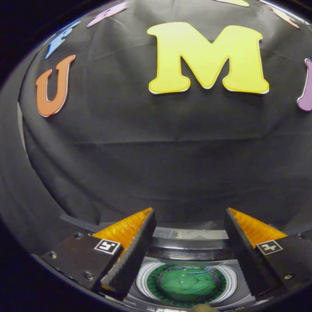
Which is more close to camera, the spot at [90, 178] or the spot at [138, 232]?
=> The spot at [138, 232].
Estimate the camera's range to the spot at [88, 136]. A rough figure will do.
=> ~491 millimeters.
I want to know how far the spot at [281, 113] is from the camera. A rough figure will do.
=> ~304 millimeters.
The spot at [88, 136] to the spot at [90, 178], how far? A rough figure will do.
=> ~256 millimeters.
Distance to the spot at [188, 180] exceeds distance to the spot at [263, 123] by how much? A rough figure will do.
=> ~181 millimeters.
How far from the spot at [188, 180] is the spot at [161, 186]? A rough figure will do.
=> ~121 millimeters.
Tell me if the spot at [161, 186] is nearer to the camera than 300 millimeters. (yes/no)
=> No.
